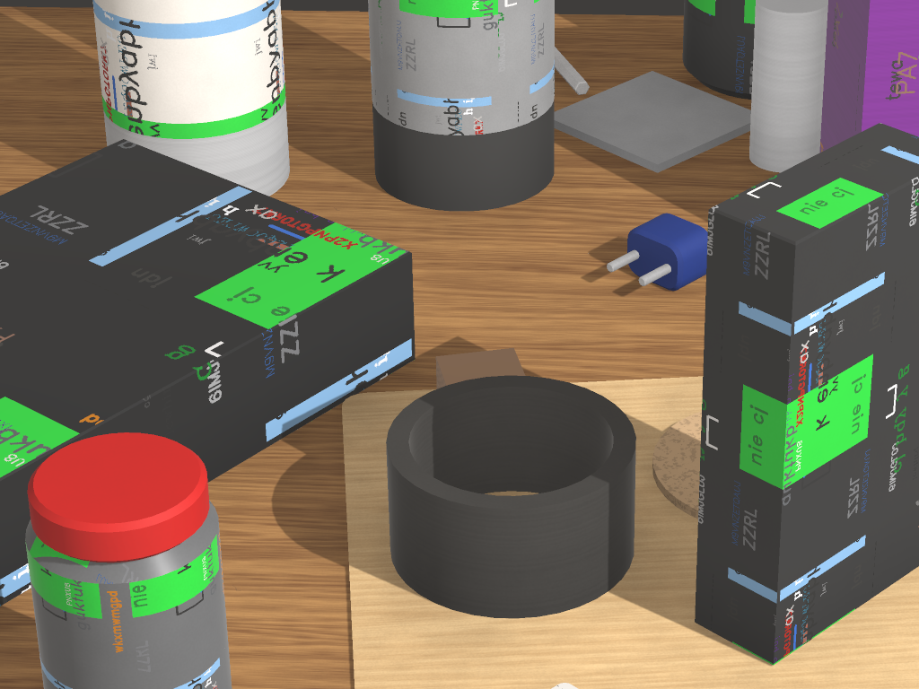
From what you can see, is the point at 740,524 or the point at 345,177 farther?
the point at 345,177

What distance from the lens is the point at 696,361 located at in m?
1.102

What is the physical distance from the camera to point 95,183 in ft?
3.743

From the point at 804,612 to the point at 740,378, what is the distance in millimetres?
99

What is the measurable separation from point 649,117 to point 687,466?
0.326 metres

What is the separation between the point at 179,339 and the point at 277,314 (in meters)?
0.042

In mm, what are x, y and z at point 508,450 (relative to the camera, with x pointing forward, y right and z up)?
(1005, 19, -41)

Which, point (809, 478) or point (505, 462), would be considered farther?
point (505, 462)

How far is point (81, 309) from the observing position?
1.042 metres

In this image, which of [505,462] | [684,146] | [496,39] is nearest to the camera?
[505,462]

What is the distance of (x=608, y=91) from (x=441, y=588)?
0.452 metres

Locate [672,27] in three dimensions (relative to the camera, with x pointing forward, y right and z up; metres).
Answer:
(1.413, 0.117, 0.174)

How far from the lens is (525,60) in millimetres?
1200

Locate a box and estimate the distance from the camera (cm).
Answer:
(810, 395), 86.7 cm

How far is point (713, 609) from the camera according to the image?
3.037ft

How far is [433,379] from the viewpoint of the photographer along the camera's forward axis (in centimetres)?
109.3

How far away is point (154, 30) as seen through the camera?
3.881 ft

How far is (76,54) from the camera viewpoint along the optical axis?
4.583 feet

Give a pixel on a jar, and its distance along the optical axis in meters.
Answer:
(126, 567), 0.820 meters
